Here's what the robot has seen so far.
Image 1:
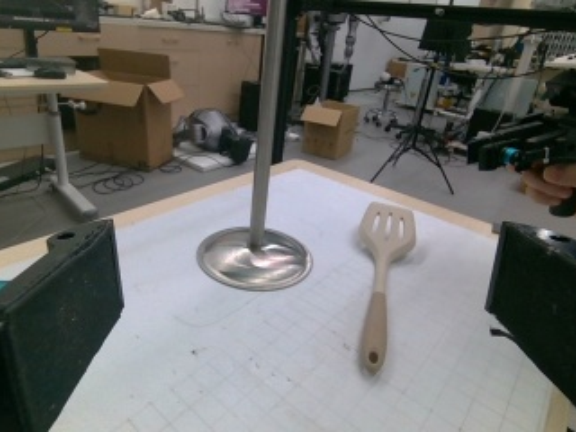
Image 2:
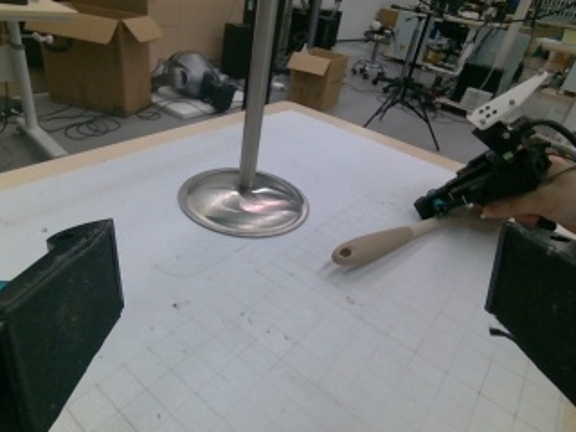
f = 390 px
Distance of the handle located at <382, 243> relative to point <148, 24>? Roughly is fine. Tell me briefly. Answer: Estimated: 2.2 meters.
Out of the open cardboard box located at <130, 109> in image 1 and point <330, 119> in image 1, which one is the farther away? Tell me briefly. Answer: That's point <330, 119> in image 1.
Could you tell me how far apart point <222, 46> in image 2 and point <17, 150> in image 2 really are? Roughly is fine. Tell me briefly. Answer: roughly 2.1 meters
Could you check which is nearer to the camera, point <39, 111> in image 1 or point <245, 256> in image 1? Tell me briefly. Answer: Point <245, 256> in image 1 is closest.
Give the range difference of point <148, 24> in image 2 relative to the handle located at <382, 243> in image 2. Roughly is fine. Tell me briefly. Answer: Approximately 1.7 meters.
